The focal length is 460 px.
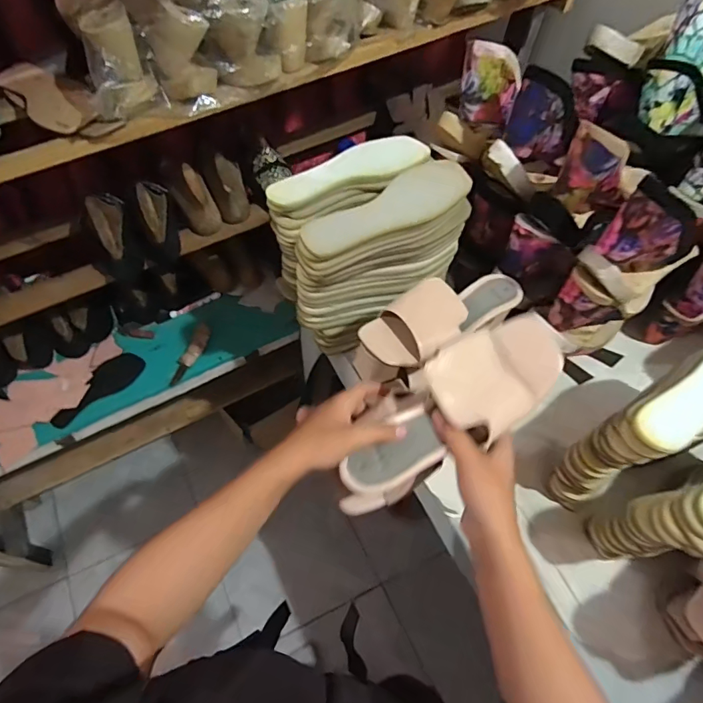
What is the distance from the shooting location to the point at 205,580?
14.21 inches

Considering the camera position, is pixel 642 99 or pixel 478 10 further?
pixel 478 10

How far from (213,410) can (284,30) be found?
37.58 inches

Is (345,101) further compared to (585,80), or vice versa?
(345,101)

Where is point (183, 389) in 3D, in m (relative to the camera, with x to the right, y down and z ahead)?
(-0.343, 0.080, 0.895)

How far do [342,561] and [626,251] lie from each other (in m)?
1.308

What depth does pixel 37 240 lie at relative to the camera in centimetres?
83.6

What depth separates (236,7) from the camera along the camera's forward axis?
0.581 metres

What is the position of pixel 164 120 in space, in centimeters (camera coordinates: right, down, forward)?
(-25.8, -31.3, 62.5)

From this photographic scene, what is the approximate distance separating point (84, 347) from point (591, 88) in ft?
3.218

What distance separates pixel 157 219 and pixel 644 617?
2.897 feet

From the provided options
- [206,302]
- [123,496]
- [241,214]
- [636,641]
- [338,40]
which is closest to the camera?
[636,641]

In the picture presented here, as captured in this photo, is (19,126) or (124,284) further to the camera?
(124,284)

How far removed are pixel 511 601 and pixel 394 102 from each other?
957 mm

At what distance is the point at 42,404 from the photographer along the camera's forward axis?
0.845 metres

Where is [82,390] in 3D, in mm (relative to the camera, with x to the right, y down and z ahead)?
(-538, 80, 867)

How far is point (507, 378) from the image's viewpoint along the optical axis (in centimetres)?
44.6

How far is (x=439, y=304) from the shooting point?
1.979ft

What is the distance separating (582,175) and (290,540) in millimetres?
1403

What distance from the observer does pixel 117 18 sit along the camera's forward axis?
54.7cm

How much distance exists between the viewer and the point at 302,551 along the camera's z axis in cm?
153.9

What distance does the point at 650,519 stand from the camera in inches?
19.80

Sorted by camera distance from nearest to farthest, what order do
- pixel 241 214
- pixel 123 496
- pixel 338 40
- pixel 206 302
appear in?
pixel 338 40
pixel 241 214
pixel 206 302
pixel 123 496
